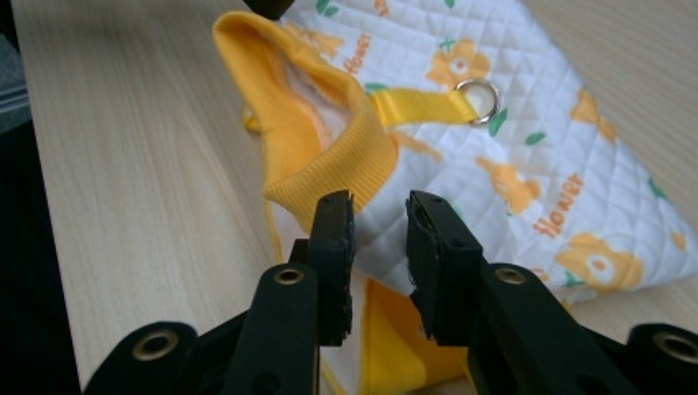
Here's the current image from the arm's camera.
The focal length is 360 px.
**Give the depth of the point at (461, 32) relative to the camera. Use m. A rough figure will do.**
Its depth is about 0.18 metres.

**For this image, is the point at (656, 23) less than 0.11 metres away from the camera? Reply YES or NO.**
NO

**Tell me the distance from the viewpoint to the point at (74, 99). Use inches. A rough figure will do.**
8 inches, roughly.

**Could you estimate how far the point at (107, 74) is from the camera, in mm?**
Approximately 210 millimetres.

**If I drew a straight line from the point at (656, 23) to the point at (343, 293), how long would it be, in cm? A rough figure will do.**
Around 31 centimetres.

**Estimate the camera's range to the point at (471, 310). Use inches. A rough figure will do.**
Depth: 3 inches.

